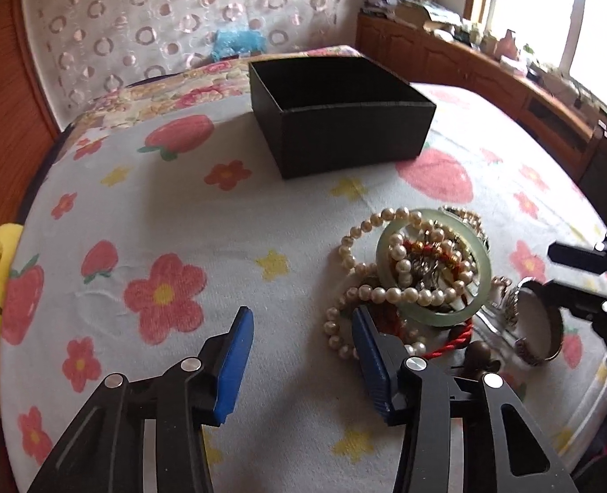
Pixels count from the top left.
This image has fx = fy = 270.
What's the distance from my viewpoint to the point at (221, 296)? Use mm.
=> Its depth is about 143 mm.
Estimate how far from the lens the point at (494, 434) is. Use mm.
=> That's 42 mm.
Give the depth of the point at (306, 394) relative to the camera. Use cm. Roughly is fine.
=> Somewhere near 11 cm.
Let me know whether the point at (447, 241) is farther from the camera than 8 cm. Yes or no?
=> Yes
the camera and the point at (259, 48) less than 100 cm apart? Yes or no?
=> No
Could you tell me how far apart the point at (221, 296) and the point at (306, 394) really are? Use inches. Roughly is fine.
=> approx 3 in
